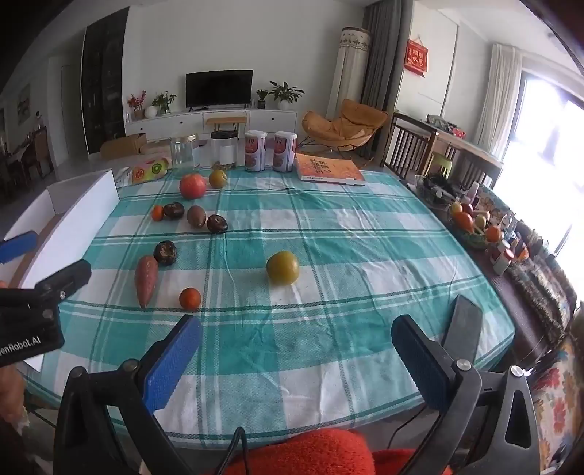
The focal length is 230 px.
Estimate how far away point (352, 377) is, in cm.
24.6
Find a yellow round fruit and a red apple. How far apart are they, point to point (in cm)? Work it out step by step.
Yellow round fruit: pixel (283, 268), depth ~ 32.2 cm
Red apple: pixel (193, 185), depth ~ 47.0 cm
Difference in the image plane ~ 28.2 cm
Depth difference = 47.0 - 32.2 = 14.8 cm
Distance = sqrt(difference in the image plane**2 + depth difference**2) = sqrt(28.2**2 + 14.8**2) = 31.8 cm
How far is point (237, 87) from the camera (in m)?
2.192
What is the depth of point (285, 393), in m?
0.224
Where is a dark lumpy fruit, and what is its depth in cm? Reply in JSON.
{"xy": [165, 251], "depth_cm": 33.0}
